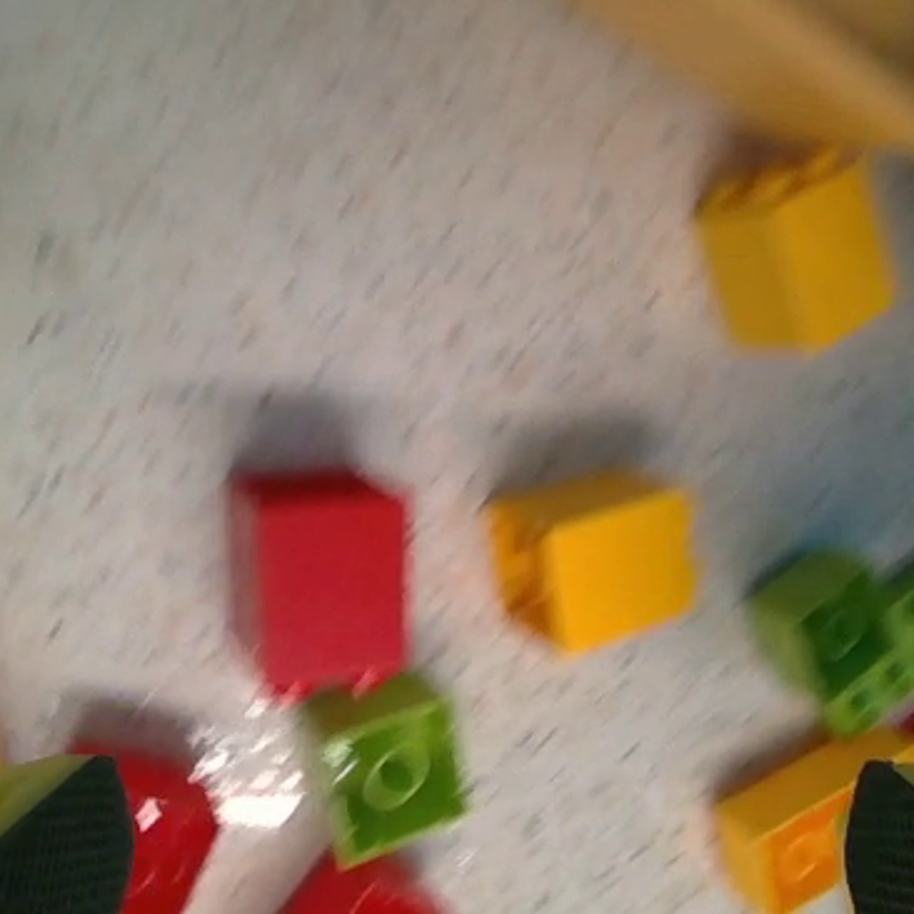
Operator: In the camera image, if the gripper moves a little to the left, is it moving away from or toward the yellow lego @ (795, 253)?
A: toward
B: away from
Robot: B
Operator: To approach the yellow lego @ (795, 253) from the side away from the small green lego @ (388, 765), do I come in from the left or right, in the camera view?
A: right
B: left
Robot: A
